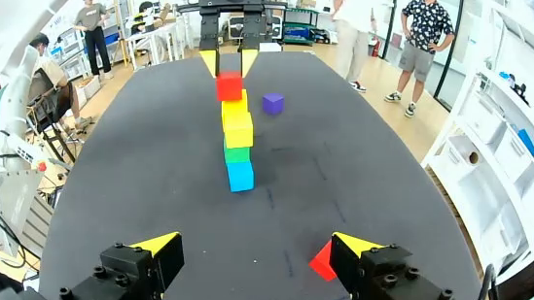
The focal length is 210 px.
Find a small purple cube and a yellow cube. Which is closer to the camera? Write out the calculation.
Small purple cube: pixel (271, 100), depth ≈ 37.6 cm
Yellow cube: pixel (239, 126), depth ≈ 21.8 cm
Comparison: 21.8 < 37.6
Answer: yellow cube
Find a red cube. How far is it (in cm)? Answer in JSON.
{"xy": [229, 81], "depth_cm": 23.0}
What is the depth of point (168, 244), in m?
0.086
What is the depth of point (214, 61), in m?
0.223
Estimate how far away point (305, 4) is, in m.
3.133
